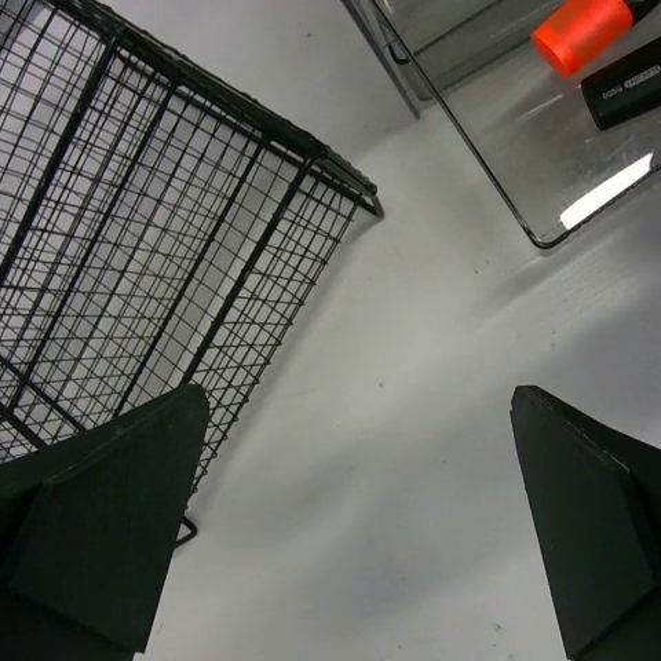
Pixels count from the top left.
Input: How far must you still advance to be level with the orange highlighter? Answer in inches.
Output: The orange highlighter: 6.2 inches.
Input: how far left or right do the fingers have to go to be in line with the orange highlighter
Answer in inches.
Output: That's 3.5 inches right.
